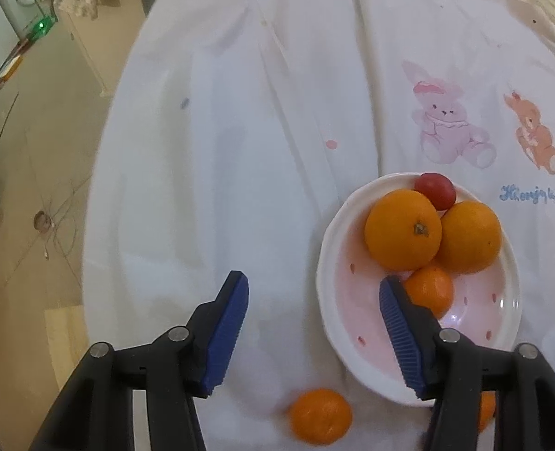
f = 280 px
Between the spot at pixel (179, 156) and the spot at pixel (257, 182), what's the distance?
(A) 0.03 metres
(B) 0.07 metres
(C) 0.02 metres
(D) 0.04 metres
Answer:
B
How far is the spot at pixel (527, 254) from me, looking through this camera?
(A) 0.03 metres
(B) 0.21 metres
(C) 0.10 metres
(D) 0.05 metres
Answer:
B
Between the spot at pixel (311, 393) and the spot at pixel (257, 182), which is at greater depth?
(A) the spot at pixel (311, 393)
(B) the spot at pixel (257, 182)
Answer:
B
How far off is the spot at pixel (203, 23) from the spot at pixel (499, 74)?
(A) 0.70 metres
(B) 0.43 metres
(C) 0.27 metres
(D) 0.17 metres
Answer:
B
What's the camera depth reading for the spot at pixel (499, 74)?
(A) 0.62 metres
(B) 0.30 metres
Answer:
B
